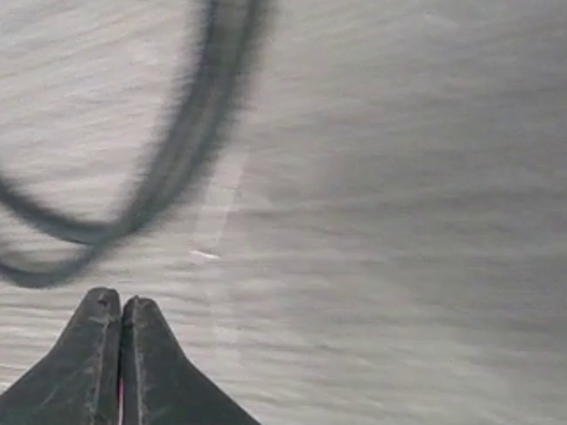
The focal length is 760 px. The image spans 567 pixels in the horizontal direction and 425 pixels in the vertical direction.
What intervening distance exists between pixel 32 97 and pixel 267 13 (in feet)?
0.293

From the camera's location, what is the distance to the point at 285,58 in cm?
17.1

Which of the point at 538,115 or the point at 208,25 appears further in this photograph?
the point at 208,25

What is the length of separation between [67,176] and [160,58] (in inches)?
2.00

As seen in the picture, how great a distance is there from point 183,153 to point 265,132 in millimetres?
26

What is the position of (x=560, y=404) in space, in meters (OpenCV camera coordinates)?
(0.049, 0.035, 0.149)

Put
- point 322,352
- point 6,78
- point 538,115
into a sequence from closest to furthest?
point 538,115, point 322,352, point 6,78

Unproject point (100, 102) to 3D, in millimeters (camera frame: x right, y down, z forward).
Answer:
(-51, -31, 206)

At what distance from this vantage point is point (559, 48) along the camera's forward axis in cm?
14.1

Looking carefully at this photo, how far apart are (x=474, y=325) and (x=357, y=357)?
0.028 metres

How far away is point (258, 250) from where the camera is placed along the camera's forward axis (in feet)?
0.599

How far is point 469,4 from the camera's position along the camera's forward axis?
0.148 metres

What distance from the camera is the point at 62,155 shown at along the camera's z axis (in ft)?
0.717

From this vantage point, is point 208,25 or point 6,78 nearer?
point 208,25

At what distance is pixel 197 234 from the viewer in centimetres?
19.2

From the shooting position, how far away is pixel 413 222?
0.524 feet

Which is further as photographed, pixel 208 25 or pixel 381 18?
pixel 208 25

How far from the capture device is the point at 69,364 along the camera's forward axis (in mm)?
98

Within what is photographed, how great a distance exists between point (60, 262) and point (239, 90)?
86 millimetres

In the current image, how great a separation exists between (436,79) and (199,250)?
73mm

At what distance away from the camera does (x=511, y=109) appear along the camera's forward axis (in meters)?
0.146

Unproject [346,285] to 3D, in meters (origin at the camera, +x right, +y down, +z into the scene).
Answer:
(0.013, 0.016, 0.170)

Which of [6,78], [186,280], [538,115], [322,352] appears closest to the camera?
[538,115]
